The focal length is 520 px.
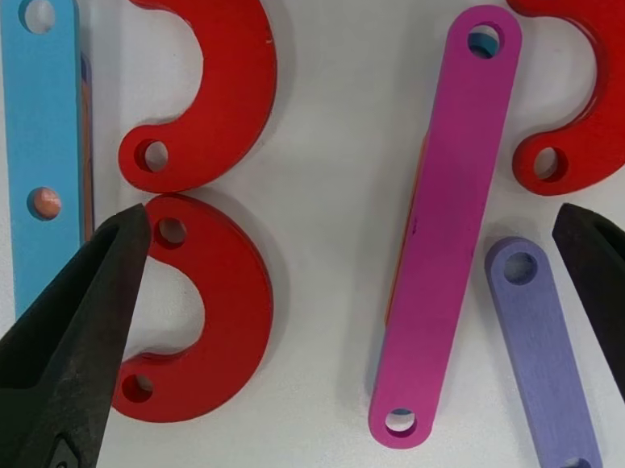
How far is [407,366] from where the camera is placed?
158mm

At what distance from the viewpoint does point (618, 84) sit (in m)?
0.145

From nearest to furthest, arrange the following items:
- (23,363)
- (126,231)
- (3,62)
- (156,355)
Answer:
(23,363)
(126,231)
(3,62)
(156,355)

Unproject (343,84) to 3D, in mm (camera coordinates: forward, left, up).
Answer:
(153, -9, 44)

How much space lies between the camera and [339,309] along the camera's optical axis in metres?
0.164

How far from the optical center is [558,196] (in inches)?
6.21

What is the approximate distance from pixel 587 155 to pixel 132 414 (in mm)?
157

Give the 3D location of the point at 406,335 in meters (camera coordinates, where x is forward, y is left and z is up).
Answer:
(0.156, -0.029, -0.031)

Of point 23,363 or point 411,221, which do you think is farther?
point 411,221

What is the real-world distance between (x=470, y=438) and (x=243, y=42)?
5.63 inches

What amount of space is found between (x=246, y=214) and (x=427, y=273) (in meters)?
0.057

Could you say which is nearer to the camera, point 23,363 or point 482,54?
point 23,363

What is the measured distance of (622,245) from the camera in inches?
3.95

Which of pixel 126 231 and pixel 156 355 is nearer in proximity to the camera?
pixel 126 231

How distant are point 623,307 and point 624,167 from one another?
0.267 ft

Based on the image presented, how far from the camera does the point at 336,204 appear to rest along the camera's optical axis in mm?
159

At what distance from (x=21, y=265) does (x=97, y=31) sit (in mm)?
71

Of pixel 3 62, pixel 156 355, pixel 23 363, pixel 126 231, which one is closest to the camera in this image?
pixel 23 363

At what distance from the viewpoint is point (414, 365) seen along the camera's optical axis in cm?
15.7

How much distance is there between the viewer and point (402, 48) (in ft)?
0.496

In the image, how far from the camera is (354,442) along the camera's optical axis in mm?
171

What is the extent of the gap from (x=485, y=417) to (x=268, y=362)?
0.241 ft

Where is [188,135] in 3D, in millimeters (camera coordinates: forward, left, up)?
(148, 35, 28)
